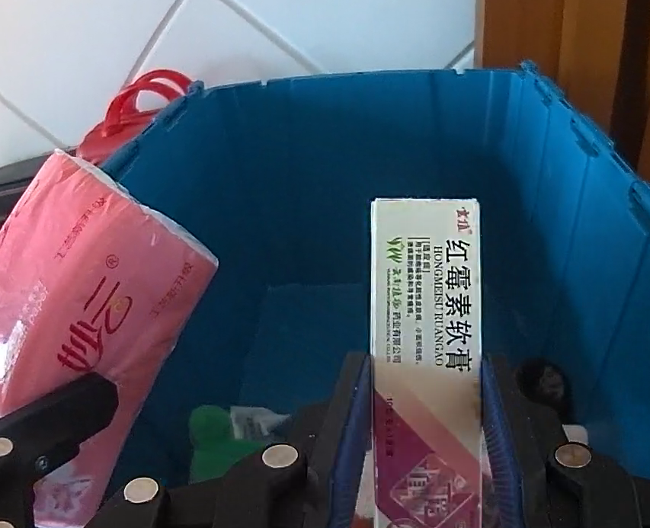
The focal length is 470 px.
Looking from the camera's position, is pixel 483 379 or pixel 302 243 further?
pixel 302 243

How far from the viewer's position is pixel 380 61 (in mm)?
656

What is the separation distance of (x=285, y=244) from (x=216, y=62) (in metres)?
0.314

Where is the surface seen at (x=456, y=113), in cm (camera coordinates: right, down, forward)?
(14.3, -16.8, 48.9)

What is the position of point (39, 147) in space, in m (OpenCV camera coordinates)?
(-0.566, -0.205, 0.769)

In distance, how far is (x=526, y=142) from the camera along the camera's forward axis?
434 millimetres

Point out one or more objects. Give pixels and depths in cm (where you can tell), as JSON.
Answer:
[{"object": "tissue pack", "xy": [78, 301]}, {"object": "green toy", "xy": [215, 431]}, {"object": "blue crate", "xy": [588, 210], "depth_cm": 31.3}]

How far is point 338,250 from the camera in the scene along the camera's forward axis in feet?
1.987

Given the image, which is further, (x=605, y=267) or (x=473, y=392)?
(x=605, y=267)

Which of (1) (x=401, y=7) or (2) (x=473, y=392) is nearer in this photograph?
(2) (x=473, y=392)

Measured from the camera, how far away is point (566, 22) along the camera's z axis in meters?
0.515

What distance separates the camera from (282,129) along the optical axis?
1.736 feet

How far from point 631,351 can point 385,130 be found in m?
0.357

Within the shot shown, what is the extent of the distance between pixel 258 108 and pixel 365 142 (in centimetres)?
13.1

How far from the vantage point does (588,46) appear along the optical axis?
514 millimetres

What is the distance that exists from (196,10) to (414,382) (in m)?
0.692

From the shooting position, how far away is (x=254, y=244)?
0.604 m

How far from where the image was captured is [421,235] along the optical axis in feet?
0.407
